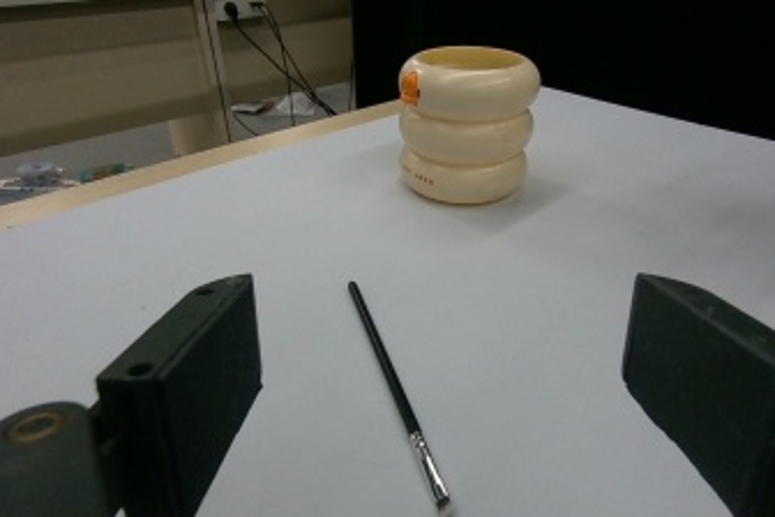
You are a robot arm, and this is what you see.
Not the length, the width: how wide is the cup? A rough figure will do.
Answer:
approx. 10 cm
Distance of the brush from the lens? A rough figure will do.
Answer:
approx. 23 cm
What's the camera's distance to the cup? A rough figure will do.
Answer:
approx. 35 cm
